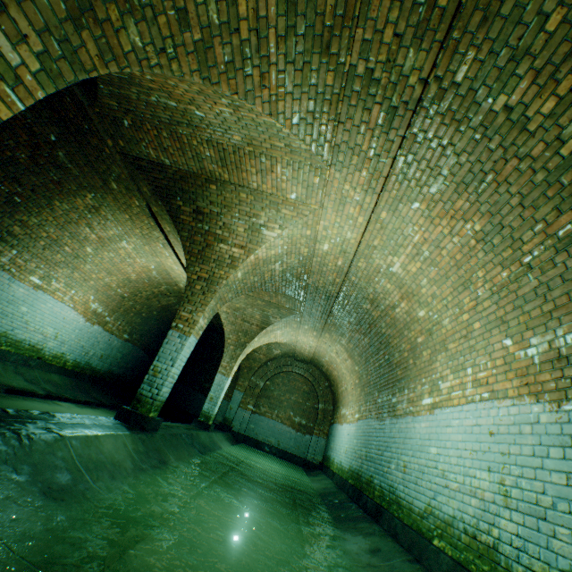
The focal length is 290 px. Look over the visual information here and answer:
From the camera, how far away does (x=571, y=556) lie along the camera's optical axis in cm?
204

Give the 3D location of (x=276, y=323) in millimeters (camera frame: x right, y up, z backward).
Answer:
(-342, -1385, -10430)

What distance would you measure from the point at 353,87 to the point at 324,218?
2.20 m

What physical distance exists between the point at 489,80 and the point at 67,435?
5.56 metres

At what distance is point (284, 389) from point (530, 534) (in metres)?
13.3

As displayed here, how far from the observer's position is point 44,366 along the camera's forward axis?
8562 millimetres

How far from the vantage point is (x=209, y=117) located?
4.09 metres

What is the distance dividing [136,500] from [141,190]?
5.92m

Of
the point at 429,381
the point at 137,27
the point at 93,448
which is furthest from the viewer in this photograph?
the point at 429,381

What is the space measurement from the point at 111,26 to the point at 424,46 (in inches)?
107

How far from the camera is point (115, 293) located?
10.4 meters

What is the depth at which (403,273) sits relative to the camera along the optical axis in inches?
207

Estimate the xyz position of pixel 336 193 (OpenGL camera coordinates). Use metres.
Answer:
(0.80, 1.47, -4.56)

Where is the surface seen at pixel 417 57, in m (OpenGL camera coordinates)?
(1.28, 2.21, -2.77)

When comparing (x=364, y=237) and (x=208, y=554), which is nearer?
(x=208, y=554)

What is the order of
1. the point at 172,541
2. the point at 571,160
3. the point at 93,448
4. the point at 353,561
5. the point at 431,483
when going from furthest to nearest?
the point at 431,483
the point at 353,561
the point at 93,448
the point at 172,541
the point at 571,160

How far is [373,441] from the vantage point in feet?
23.0

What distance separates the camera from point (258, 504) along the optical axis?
5289mm

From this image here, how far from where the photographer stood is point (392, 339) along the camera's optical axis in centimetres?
657

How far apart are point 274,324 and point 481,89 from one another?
869 centimetres

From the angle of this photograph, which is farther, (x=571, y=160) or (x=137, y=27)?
(x=571, y=160)

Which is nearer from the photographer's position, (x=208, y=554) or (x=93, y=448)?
(x=208, y=554)

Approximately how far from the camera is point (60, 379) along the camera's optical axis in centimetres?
895
